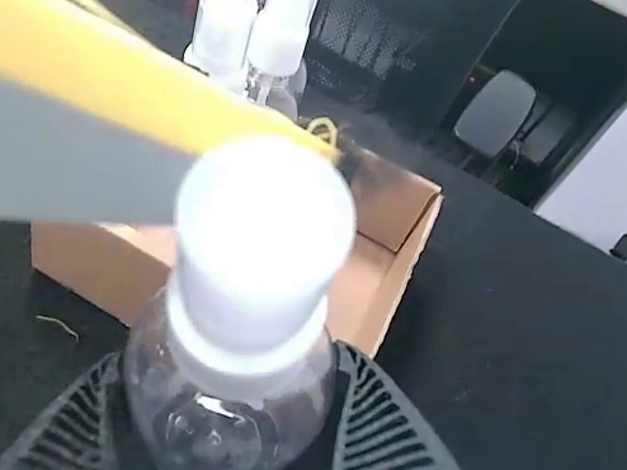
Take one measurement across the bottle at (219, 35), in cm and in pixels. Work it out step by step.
Actual size: about 1.8 cm
Opposite edges: (194, 32), (248, 40)
Size in the image = sqrt((248 - 194)^2 + (40 - 32)^2) = 55 px
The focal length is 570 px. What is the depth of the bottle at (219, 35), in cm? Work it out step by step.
Depth = focal length * actual size / size in the image = 570 * 1.8 / 55 = 18.7 cm
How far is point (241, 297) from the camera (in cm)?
7.2
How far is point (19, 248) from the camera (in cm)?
27.2
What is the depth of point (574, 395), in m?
0.301
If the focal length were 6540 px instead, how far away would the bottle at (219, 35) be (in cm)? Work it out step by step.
Depth = focal length * actual size / size in the image = 6540 * 1.8 / 55 = 214.0 cm
